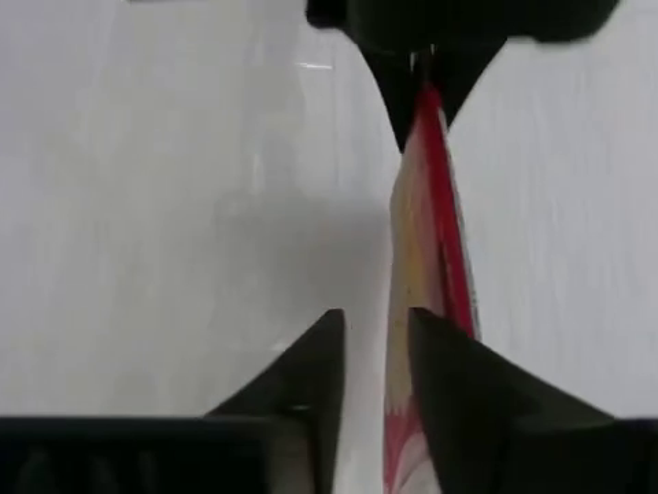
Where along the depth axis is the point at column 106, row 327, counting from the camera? In this image, the depth of the point at column 106, row 327 is roughly 22.2cm.
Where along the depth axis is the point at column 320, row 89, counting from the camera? In this image, the depth of the point at column 320, row 89 is roughly 27.9cm.
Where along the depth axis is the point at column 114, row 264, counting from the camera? In this image, the depth of the point at column 114, row 264 is roughly 23.1cm.
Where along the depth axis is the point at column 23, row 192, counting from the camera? In this image, the depth of the point at column 23, row 192 is roughly 23.4cm.
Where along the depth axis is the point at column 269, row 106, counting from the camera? In this image, the depth of the point at column 269, row 106 is roughly 27.0cm.
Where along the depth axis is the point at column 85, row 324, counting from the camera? In this image, the depth of the point at column 85, row 324 is roughly 22.1cm.
